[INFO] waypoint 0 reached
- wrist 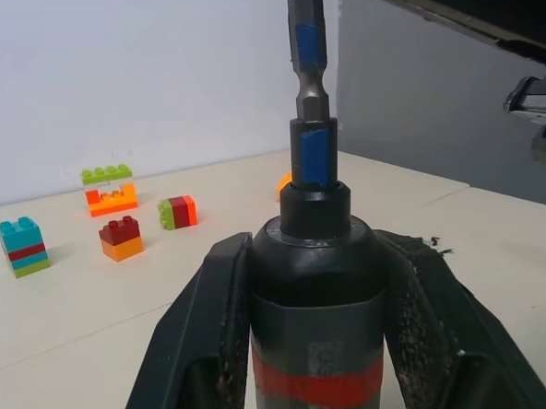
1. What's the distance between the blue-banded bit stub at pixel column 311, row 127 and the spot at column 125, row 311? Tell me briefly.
approx 0.274 m
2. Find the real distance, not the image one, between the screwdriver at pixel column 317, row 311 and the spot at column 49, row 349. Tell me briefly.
Approximately 0.259 m.
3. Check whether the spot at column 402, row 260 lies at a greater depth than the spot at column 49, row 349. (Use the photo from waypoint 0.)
no
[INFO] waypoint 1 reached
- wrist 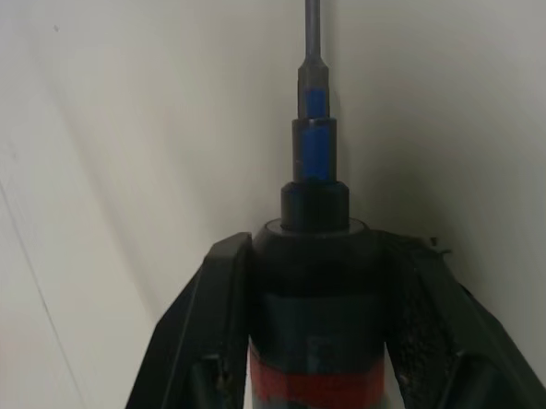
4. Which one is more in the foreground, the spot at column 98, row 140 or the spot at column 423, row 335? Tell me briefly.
The closer one is the spot at column 423, row 335.
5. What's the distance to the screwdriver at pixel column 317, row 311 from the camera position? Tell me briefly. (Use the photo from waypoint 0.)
I'd estimate 0.075 m.
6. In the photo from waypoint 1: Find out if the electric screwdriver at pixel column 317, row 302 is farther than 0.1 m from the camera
no
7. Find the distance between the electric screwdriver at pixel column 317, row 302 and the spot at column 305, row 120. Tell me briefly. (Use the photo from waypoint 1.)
Roughly 0.044 m.
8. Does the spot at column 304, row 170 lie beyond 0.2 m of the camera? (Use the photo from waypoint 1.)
no
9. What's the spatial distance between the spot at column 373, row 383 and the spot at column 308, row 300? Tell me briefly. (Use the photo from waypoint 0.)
They're about 0.030 m apart.
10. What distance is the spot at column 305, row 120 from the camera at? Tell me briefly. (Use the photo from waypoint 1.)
Roughly 0.090 m.
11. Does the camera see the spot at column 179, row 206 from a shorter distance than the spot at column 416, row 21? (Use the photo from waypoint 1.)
no
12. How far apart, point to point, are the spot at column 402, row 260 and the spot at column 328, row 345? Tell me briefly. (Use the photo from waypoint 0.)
Roughly 0.024 m in a straight line.
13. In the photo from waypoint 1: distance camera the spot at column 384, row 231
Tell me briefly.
About 0.090 m from the camera.
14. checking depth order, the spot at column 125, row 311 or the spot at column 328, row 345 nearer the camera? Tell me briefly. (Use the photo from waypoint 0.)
The spot at column 328, row 345 is nearer.
